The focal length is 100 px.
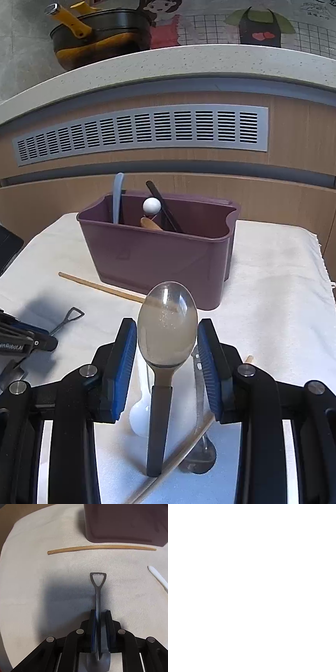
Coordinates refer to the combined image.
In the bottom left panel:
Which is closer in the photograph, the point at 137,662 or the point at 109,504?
the point at 137,662

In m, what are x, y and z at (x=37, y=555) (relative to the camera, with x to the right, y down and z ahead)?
(-0.087, -0.057, 0.154)

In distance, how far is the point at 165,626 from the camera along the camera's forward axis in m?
0.107

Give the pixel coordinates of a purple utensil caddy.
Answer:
(125, 517)

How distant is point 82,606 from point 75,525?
0.157 metres

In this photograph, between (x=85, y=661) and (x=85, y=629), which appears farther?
(x=85, y=661)

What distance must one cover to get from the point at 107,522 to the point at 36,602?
15.1 centimetres

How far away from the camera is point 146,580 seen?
130 millimetres

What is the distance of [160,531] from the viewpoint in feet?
0.346

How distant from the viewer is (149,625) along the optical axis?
0.112 m

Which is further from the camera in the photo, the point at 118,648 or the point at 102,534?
the point at 102,534

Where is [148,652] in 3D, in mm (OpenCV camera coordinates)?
(44, 48, 47)

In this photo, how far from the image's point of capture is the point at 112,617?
0.120 metres

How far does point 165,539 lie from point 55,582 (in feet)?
0.705

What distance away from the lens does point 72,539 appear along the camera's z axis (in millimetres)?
157

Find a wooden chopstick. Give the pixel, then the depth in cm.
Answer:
(99, 547), 14.6 cm

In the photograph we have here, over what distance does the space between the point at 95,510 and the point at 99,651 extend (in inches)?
6.94

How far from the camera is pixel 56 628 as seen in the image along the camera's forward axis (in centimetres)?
12.2

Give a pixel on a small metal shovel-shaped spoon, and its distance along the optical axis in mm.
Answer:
(98, 590), 130 mm

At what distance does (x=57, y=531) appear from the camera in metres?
0.167
